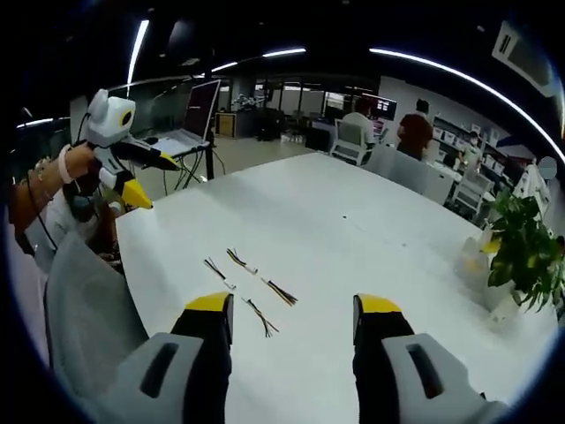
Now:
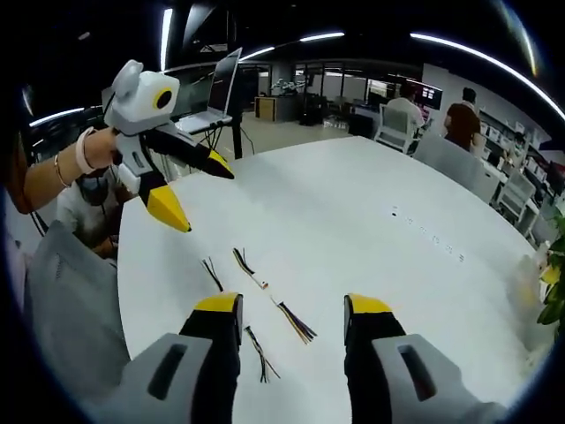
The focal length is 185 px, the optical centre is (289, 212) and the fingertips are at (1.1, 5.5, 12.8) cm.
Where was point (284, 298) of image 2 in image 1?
[270, 279]
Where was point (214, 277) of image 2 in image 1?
[216, 270]
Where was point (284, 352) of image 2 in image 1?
[277, 313]
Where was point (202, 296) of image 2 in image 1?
[201, 290]
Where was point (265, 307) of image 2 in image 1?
[258, 286]
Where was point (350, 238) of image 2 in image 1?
[313, 237]
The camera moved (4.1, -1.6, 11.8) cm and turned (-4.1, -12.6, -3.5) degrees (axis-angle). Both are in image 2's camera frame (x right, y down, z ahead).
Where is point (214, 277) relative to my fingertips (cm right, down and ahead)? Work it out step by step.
Same point in image 1: (216, 270)
Lens distortion: small
With the camera's turn undone = (216, 270) rotated by (4.1, 12.6, 3.5) degrees = (258, 250)
Parallax in x = 258 - 214 = 44 px
Pixels from centre = 258 - 289 = -31 px
Depth = (focal length * move right - pixels from centre * move ahead) / parallax = (185 * 4.1 - (-31) * 11.8) / 44 = (758.5 - (-365.8)) / 44 = 1124.3 / 44 = 25.6 cm
Right of the camera: about -11.5 cm
Down from the camera: about 10.0 cm
Offset = (right, down, depth) - fingertips = (-11.5, 10.0, 25.6) - (1.1, 5.5, 12.8) = (-12.6, 4.5, 12.8) cm
Between the fingers? no
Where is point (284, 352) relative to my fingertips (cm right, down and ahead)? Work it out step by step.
Same point in image 1: (277, 313)
Lens distortion: too large to triangulate
Depth: about 17.9 cm
Right of the camera: about -0.6 cm
Down from the camera: about 17.0 cm
Offset = (right, down, depth) - fingertips = (-0.6, 17.0, 17.9) - (1.1, 5.5, 12.8) = (-1.7, 11.5, 5.1) cm
Between the fingers? no
